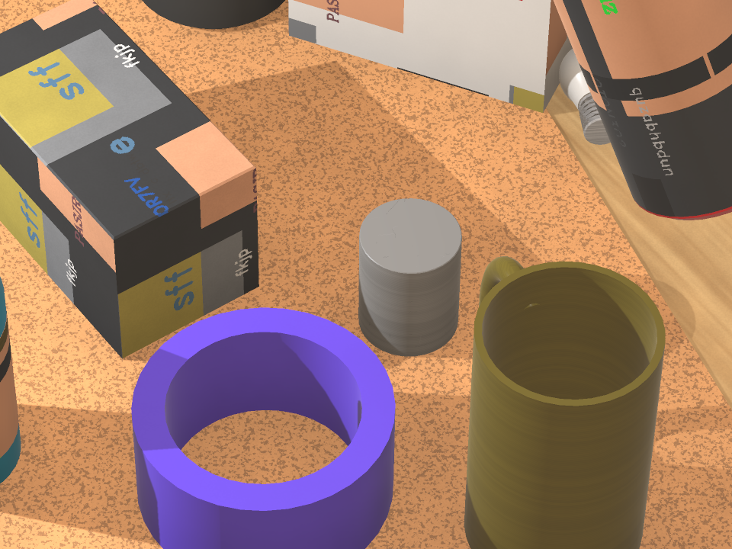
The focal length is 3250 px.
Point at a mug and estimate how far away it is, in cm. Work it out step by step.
Location: (553, 444)
Endpoints: (471, 401), (656, 411)
Apparent size = √((656 - 471)² + (411 - 401)²) = 185 px
Actual size ≈ 6.9 cm
Depth = focal length · actual size / apparent size = 3250 · 6.9 / 185 = 121.2 cm
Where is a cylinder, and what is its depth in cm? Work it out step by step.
Location: (409, 277)
Endpoints: (409, 356), (411, 198)
Apparent size = √((411 - 409)² + (356 - 198)²) = 158 px
Actual size ≈ 6.5 cm
Depth = focal length · actual size / apparent size = 3250 · 6.5 / 158 = 133.7 cm
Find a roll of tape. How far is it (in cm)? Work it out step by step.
Location: (257, 379)
Endpoints: (133, 428), (394, 428)
Apparent size = 394 - 133 = 261 px
Actual size ≈ 10.0 cm
Depth = focal length · actual size / apparent size = 3250 · 10.0 / 261 = 124.5 cm
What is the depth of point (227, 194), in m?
1.300
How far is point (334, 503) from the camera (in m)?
1.225
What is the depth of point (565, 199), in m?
1.390
